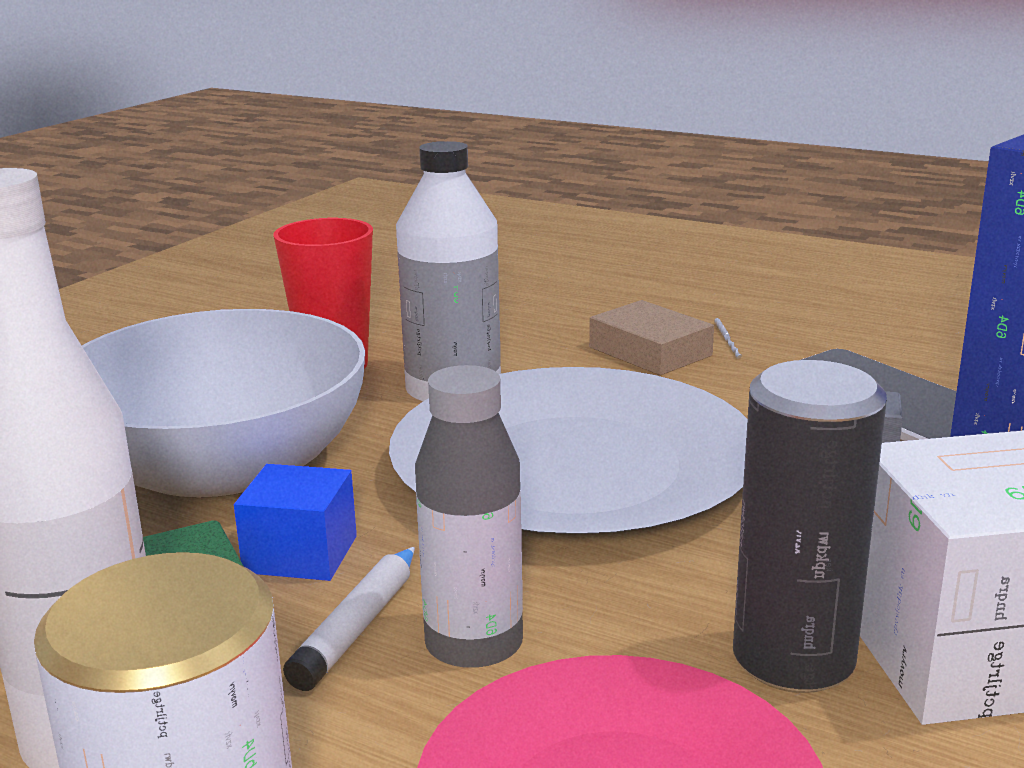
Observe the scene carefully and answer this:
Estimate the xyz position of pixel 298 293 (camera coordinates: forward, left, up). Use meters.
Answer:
(0.810, 0.142, 0.060)

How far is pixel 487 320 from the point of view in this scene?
2.566 feet

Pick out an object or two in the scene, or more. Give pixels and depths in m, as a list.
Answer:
- bowl (225, 387): 0.771 m

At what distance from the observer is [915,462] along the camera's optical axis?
1.694ft

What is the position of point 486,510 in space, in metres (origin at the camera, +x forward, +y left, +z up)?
(0.507, 0.011, -0.053)

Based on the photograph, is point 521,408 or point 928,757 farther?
point 521,408

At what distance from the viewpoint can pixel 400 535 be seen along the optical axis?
25.28 inches

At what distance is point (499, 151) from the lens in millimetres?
5066

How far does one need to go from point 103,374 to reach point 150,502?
99mm

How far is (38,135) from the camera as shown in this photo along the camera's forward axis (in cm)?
553.4

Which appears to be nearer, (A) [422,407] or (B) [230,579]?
(B) [230,579]

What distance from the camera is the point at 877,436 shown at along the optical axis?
0.474 meters

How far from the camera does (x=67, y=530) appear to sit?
436 millimetres

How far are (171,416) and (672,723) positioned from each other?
0.398m

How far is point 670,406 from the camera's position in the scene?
754 mm

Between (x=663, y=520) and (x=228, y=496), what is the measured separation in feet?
0.806

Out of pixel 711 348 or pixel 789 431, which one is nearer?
pixel 789 431

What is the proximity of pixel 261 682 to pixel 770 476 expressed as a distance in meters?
0.213
